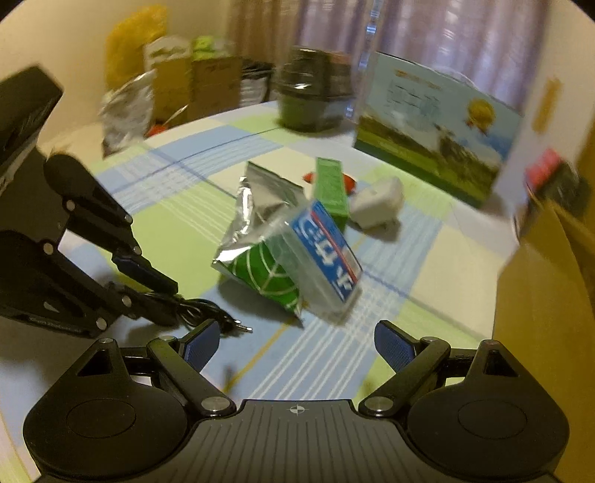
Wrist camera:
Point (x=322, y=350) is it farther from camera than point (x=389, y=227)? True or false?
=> false
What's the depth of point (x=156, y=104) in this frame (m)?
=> around 1.007 metres
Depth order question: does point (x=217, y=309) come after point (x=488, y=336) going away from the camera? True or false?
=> false
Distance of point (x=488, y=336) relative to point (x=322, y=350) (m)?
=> around 0.183 metres
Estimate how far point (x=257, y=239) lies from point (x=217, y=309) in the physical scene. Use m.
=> around 0.063 metres
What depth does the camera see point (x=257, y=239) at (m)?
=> around 0.219 metres
